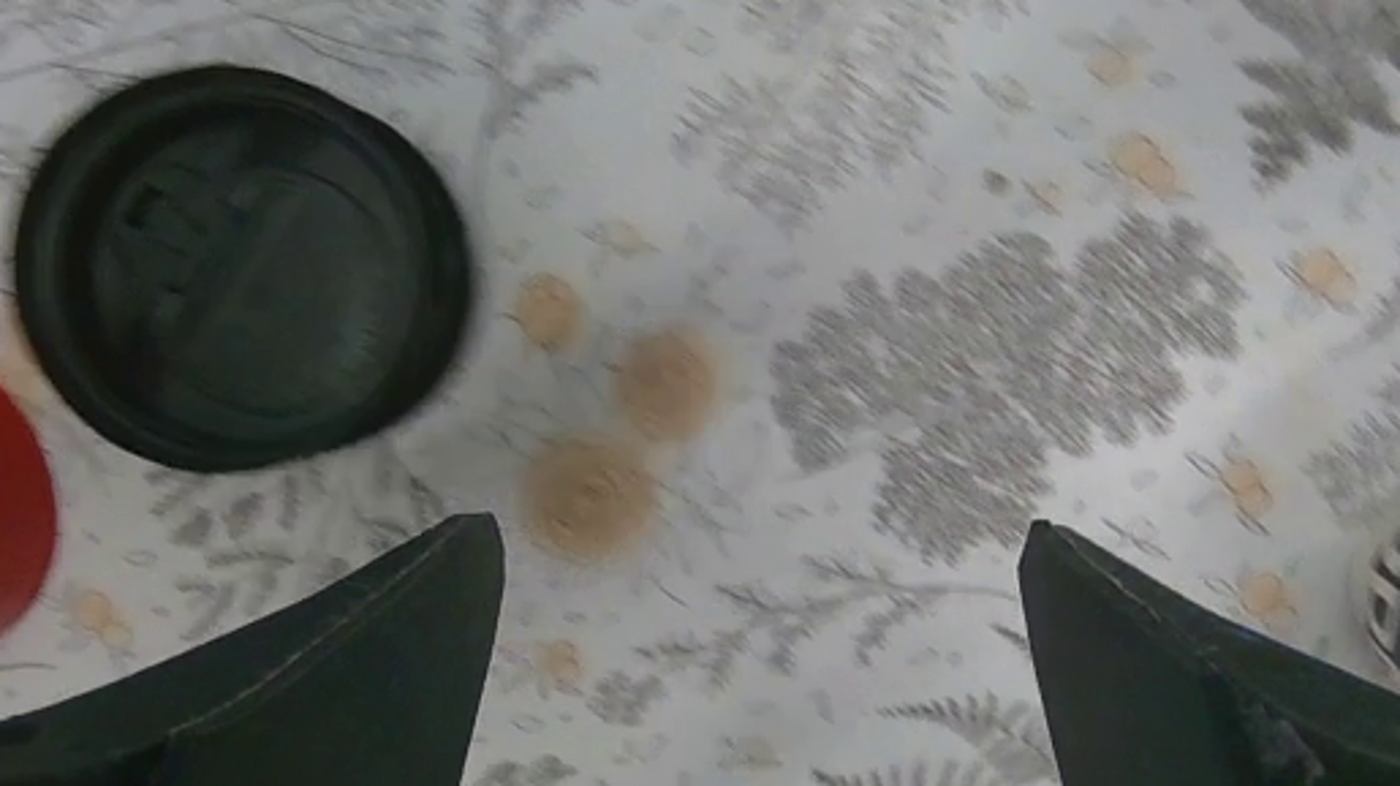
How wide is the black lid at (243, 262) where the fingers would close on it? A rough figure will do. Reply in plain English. About 97 mm.
